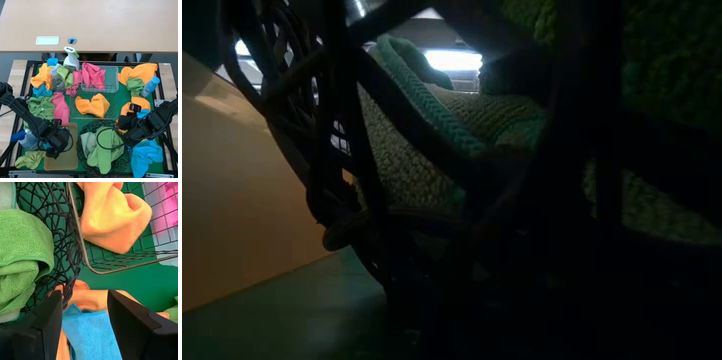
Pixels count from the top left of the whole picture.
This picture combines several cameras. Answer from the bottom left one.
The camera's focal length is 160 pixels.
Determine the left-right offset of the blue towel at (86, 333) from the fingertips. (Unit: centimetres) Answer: 1.7 cm to the right.
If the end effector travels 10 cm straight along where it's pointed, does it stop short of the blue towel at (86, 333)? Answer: Yes.
